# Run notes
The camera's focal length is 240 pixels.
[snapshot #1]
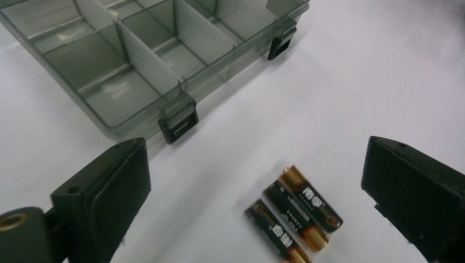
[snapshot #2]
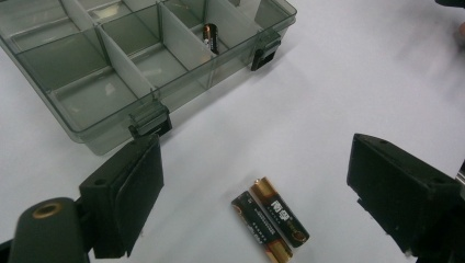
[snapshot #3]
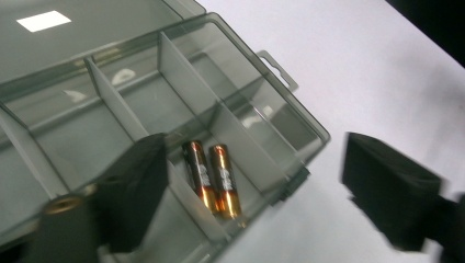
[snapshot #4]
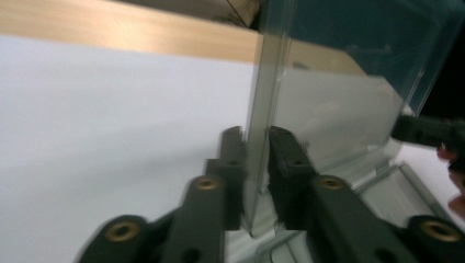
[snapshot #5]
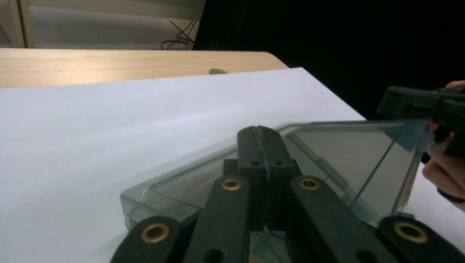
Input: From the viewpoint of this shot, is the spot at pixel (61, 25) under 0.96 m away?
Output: No.
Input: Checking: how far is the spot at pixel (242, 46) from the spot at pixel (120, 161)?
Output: 1.286 m.
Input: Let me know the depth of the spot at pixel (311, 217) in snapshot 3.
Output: 0.179 m.
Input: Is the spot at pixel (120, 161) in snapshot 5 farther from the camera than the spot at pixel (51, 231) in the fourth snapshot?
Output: Yes.
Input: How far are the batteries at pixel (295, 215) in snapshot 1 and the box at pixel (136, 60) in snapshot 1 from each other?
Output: 0.153 m.
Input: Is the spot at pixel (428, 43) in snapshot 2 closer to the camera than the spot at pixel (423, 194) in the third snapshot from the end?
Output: No.
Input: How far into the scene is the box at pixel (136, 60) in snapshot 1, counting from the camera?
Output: 0.172 m.
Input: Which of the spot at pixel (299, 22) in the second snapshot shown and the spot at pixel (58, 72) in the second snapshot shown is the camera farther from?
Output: The spot at pixel (299, 22) in the second snapshot shown.
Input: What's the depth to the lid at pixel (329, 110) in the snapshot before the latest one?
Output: 0.168 m.
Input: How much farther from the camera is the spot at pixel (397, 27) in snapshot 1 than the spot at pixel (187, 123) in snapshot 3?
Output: 0.148 m.
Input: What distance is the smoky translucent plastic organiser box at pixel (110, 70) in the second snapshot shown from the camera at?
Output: 0.188 m.
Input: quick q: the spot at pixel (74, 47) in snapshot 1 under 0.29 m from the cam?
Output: Yes.
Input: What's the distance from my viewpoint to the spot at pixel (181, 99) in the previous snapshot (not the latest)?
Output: 0.186 m.
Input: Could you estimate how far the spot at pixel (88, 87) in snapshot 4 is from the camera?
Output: 0.152 m.
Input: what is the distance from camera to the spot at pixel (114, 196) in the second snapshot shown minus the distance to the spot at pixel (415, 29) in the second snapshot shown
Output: -0.253 m.
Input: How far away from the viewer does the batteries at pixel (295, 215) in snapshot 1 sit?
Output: 0.151 m.
